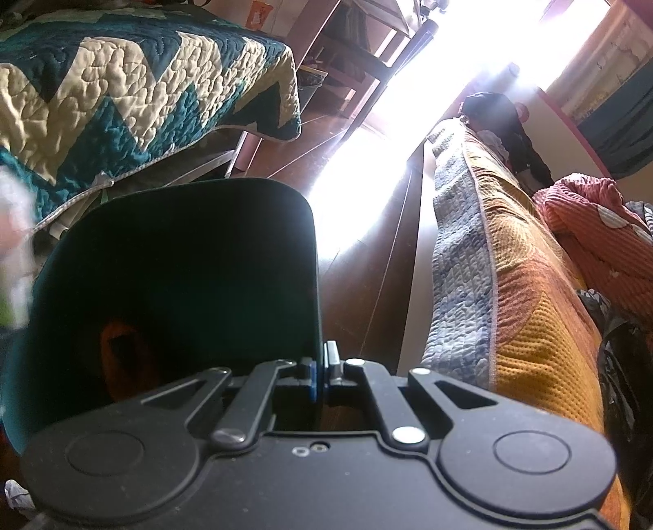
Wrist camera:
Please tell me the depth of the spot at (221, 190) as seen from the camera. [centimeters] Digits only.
19.8

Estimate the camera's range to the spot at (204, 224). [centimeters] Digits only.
21.1

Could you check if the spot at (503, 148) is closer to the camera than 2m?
Yep

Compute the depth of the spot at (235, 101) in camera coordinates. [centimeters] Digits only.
48.3

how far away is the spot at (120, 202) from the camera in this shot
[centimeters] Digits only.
19.2

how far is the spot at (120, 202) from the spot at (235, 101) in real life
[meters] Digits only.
0.397

